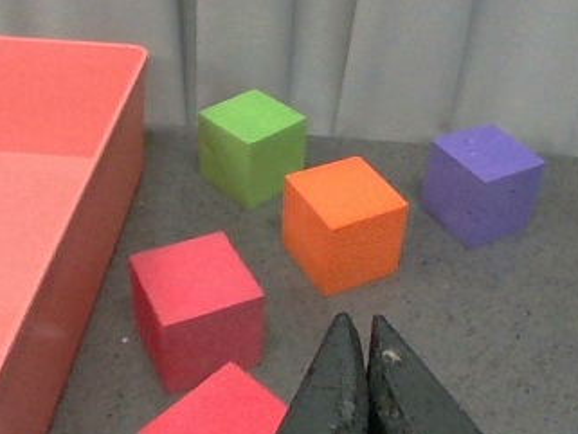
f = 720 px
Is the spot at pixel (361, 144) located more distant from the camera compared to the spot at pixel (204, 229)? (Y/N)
Y
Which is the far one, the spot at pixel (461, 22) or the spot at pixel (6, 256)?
the spot at pixel (461, 22)
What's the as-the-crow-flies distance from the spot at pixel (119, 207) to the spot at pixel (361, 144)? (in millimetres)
roughly 237 mm
